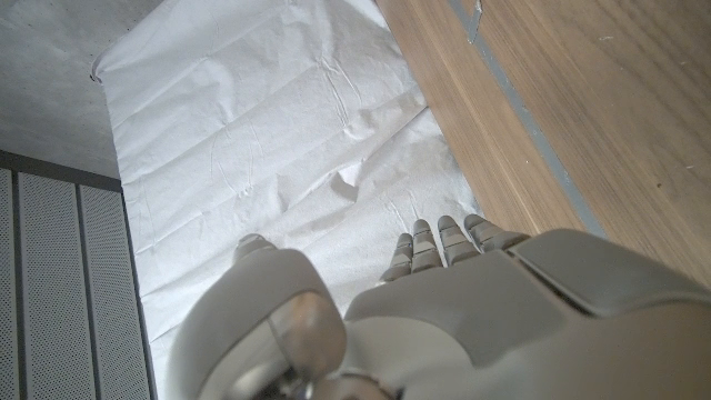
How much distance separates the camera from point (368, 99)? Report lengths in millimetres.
613 millimetres.

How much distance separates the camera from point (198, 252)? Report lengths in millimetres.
647 millimetres.

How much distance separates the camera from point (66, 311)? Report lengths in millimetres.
1035 millimetres.

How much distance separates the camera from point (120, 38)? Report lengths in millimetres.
864 millimetres.

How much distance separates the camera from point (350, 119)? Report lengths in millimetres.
619 millimetres.

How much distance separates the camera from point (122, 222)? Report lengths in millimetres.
1379 millimetres.

